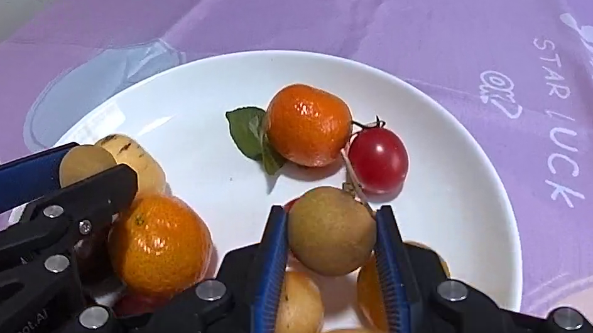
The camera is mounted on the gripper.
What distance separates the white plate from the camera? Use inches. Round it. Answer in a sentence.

Measured from the camera, the white plate is 7 inches away.

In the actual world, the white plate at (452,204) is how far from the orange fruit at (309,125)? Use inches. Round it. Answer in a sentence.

The estimated distance from the orange fruit at (309,125) to the white plate at (452,204) is 3 inches.

